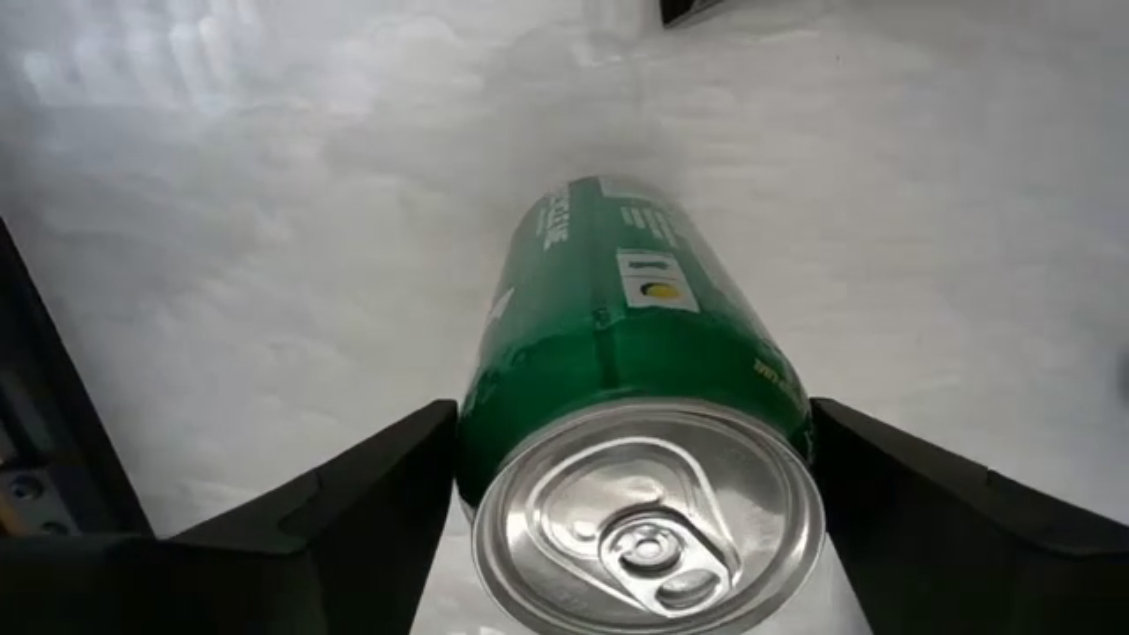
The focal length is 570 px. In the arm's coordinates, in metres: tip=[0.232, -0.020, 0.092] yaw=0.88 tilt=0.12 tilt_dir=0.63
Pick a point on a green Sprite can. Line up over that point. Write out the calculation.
Green Sprite can: at (637, 487)
Where the gripper would land: (622, 422)
Offset right in the image ≈ -0.004 m
Offset up in the image ≈ 0.007 m (as if seen from straight overhead; perspective puts the point's pixel below the landing spot)
Image right, in the arm's axes = (cos(yaw), sin(yaw)) = (cos(0.88), sin(0.88)) = (0.637, 0.771)
Image up, in the arm's axes = (-sin(yaw), cos(yaw)) = (-0.771, 0.637)
Move = offset right · image right + offset up · image up = -0.004 · (0.637, 0.771) + 0.007 · (-0.771, 0.637) = (-0.008, 0.001) m
Goal = tip + move = (0.232, -0.020) + (-0.008, 0.001) = (0.224, -0.019) m
Length of the move = √((-0.008)² + 0.001²) = 0.008 m
Lined up already (within 0.02 m)? 0.008 < 0.02, so yes
